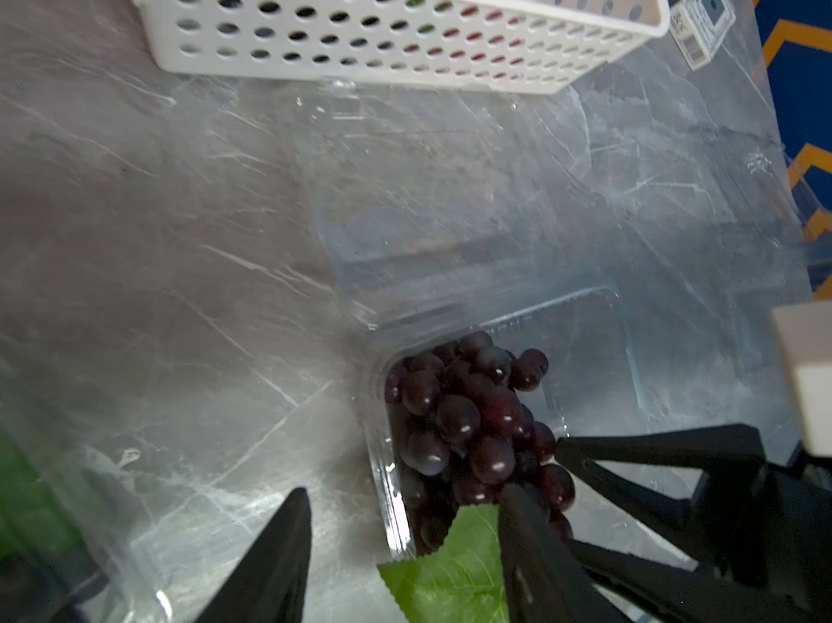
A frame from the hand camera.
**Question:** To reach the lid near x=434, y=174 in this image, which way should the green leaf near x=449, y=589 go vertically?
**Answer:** Up

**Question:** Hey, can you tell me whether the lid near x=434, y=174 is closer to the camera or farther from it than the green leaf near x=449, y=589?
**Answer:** Farther

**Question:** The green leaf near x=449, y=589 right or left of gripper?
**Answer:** Right

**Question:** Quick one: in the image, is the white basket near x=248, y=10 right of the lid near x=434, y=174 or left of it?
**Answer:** Left

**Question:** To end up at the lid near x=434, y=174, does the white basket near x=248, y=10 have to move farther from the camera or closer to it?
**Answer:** Farther

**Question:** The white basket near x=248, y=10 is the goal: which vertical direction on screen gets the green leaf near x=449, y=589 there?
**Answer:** Up

